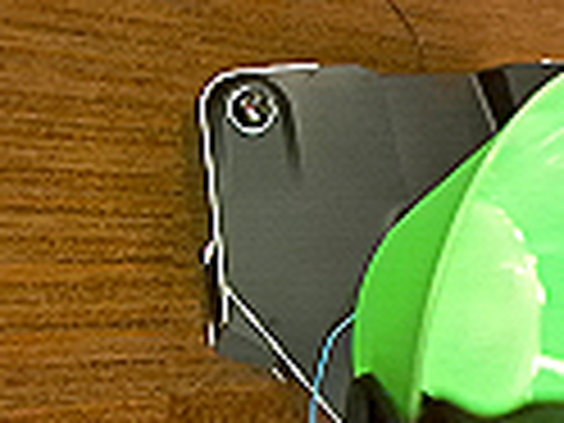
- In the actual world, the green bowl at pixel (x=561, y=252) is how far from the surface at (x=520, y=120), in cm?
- About 7.4 centimeters.
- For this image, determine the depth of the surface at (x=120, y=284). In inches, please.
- About 27.8 inches.
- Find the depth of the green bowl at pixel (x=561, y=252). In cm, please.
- About 17.9 centimeters.
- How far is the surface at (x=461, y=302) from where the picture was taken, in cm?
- About 17.7 centimeters.
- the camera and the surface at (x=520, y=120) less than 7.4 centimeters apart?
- Nope.
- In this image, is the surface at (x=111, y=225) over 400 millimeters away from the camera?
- Yep.
